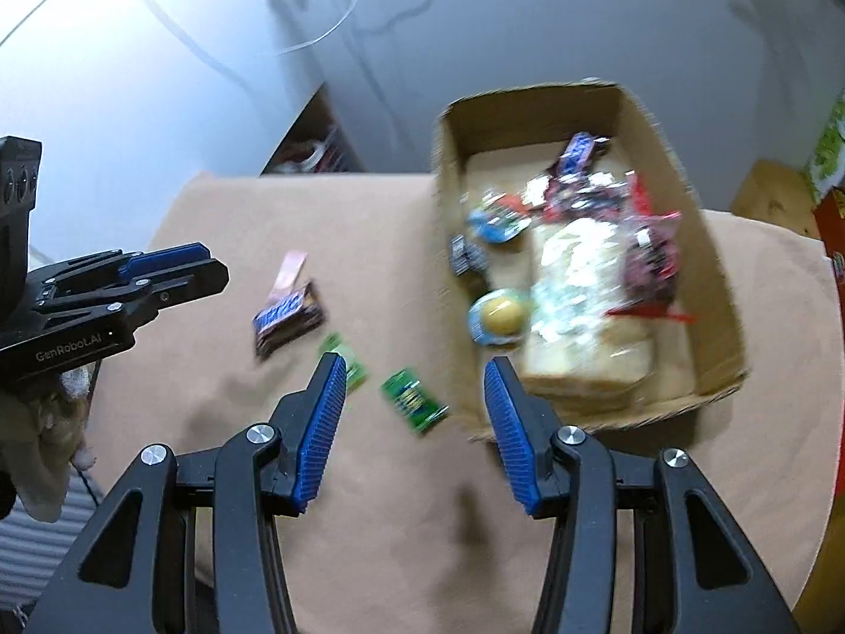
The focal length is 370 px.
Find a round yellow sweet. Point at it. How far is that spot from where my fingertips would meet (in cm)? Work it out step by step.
Where the fingertips would meet: pixel (414, 372), depth: about 12.9 cm
Round yellow sweet: pixel (504, 315), depth: about 22.9 cm
Forward = object depth - fingertip depth = 22.9 - 12.9 = 10.0 cm
Right of the fingertips: about 5.8 cm
Down from the fingertips: about -0.8 cm
Straight-line distance = sqrt(forward^2 + right^2 + down^2) = sqrt(10.0^2 + 5.8^2 + (-0.8)^2) = 11.6 cm
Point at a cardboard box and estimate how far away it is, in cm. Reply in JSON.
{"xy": [494, 139], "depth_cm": 31.6}
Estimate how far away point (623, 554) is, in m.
0.15
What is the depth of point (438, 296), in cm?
27.8
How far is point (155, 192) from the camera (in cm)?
43.7
